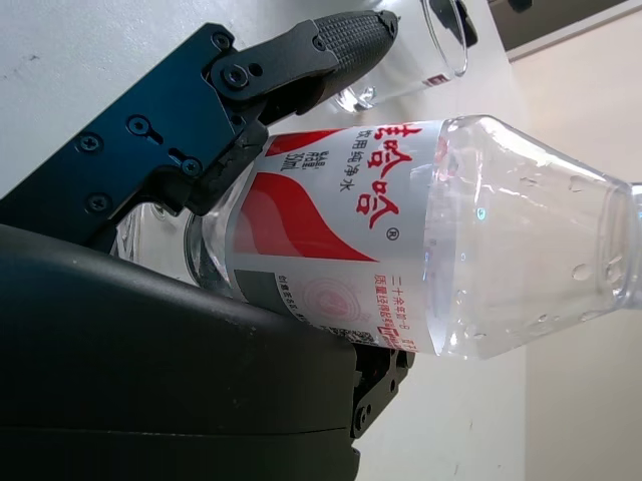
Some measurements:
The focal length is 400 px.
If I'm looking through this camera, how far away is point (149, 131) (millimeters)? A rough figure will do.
71 mm
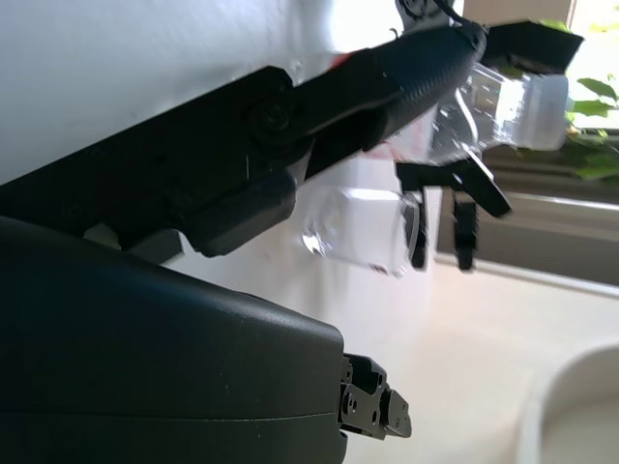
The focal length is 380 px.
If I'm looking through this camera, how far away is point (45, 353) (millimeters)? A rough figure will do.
47 mm
